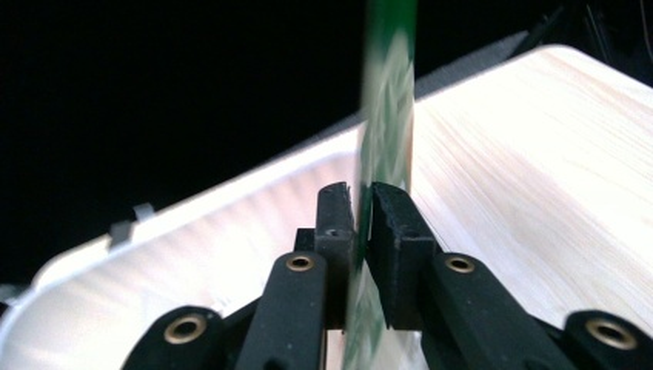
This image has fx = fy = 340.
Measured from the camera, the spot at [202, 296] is 10.1 inches away.
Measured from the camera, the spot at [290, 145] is 39.8 inches away.
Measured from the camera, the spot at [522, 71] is 13.8 inches away.
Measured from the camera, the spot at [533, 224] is 9.8 inches away.
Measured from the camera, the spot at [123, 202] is 36.3 inches away.
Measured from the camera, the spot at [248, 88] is 32.6 inches away.
